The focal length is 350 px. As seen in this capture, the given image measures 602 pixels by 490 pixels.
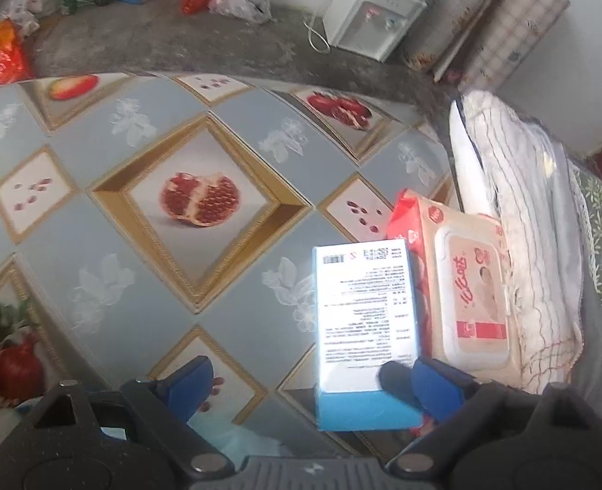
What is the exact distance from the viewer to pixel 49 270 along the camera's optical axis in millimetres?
200

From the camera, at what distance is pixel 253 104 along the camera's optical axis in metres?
0.33

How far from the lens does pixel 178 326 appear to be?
0.22 m

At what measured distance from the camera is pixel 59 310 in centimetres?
19.2

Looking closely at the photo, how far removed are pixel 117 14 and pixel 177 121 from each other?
123.6 cm

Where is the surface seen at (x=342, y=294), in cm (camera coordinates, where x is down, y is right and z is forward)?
(3.3, 2.8, 23.3)

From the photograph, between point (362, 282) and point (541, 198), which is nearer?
point (362, 282)

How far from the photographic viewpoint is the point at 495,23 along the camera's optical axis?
3.786 feet

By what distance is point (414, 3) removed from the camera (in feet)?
3.57

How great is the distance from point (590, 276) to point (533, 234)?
142 millimetres

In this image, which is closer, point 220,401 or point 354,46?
point 220,401

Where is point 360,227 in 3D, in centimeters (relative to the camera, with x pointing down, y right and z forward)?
(-1.6, 5.1, 30.3)

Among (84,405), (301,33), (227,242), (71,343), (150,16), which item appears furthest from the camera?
(301,33)

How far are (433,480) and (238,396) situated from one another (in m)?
0.18

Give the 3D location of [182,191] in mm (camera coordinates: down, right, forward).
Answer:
(-43, -91, 261)

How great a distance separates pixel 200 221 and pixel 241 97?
0.486 ft

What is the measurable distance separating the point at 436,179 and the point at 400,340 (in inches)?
8.77

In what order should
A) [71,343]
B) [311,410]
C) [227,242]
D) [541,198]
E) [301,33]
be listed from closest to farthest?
1. [71,343]
2. [311,410]
3. [227,242]
4. [541,198]
5. [301,33]

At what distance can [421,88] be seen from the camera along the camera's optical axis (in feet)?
4.56

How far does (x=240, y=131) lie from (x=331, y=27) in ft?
4.25

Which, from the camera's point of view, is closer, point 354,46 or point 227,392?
point 227,392

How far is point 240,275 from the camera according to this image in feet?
0.81

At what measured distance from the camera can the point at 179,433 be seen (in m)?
0.07
